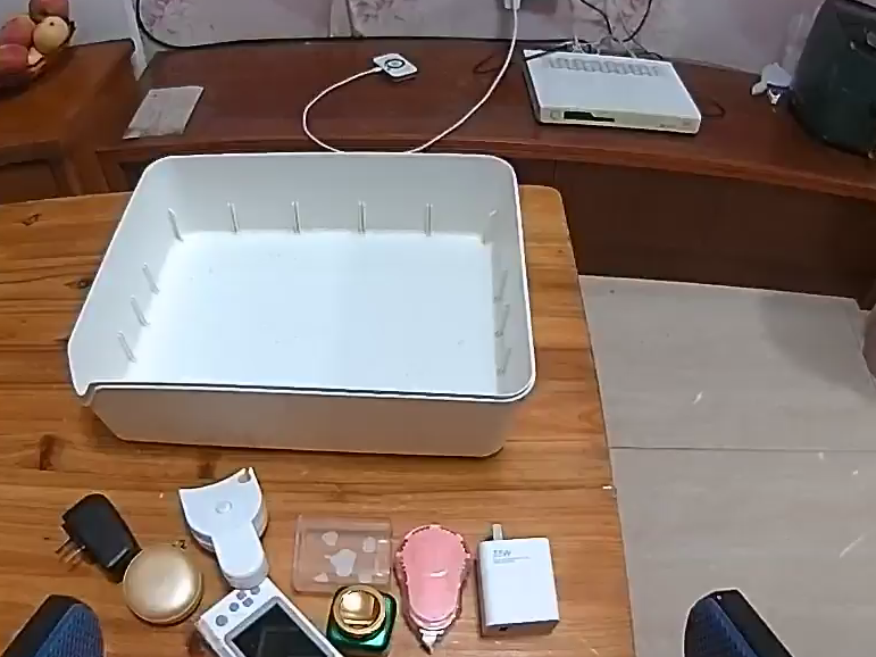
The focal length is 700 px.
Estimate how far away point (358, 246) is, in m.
0.59
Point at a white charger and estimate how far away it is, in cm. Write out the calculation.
Location: (514, 571)
Endpoints: (478, 580), (554, 575)
Span in the image = √((554 - 478)² + (580 - 575)²) = 76 px
Physical span ≈ 4.6 cm
Distance from the camera = focal length × physical span / span in the image = 700 × 4.6 / 76 = 42.4 cm
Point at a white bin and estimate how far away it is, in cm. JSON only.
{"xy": [268, 299], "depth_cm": 56.0}
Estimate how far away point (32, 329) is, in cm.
55.2
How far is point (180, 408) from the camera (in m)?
0.43
